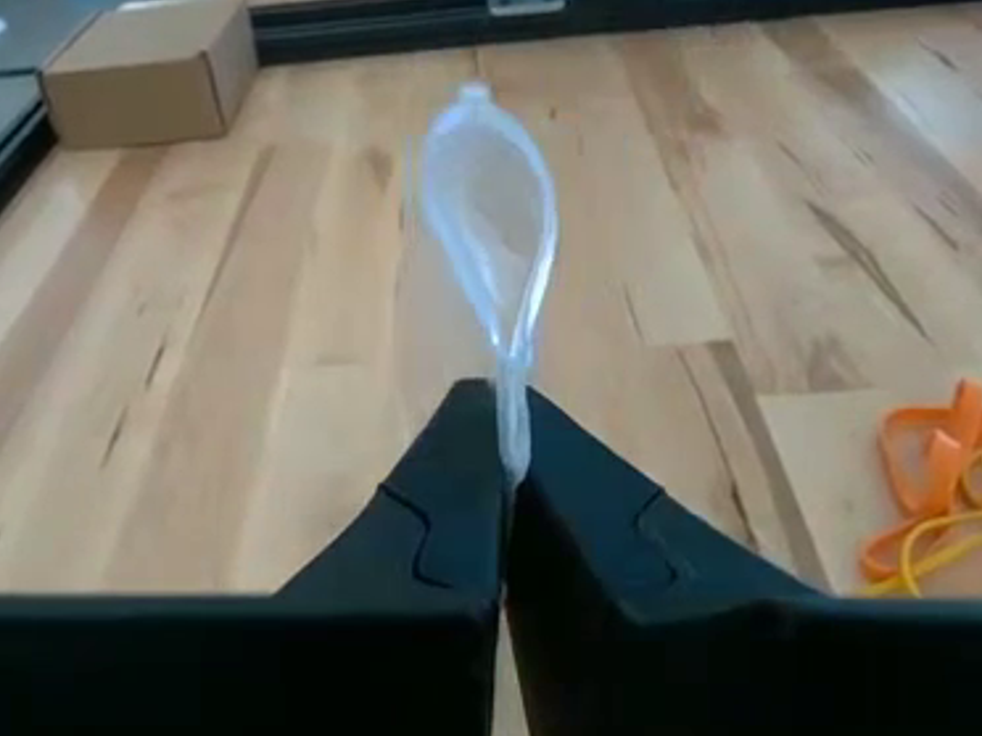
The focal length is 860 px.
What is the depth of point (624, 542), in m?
0.066
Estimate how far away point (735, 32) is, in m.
0.565
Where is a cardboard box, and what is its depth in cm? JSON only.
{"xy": [151, 72], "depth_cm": 49.5}
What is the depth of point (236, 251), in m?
0.415
